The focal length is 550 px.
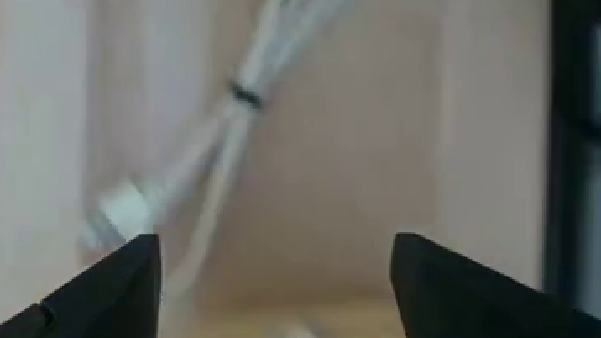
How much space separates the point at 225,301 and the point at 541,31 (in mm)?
167

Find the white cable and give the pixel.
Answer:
(237, 135)

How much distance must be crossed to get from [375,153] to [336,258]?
0.044m

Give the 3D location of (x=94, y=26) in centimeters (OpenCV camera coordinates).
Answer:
(-8.0, -5.6, 20.2)

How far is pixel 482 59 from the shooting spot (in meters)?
0.229

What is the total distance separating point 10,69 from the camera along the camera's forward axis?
196mm

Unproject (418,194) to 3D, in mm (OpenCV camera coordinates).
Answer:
(46, 10, 226)

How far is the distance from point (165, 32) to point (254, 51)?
36mm

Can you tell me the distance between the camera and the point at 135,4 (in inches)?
8.03

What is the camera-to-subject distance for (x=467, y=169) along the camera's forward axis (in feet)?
0.752

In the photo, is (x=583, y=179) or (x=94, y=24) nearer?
(x=94, y=24)

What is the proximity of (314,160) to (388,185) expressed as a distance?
0.031 m

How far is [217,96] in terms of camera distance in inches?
8.30

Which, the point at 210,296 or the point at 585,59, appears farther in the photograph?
the point at 585,59

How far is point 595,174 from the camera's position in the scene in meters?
0.238

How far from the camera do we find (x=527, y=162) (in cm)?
23.4

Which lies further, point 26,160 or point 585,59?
point 585,59

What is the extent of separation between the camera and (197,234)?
0.693 ft
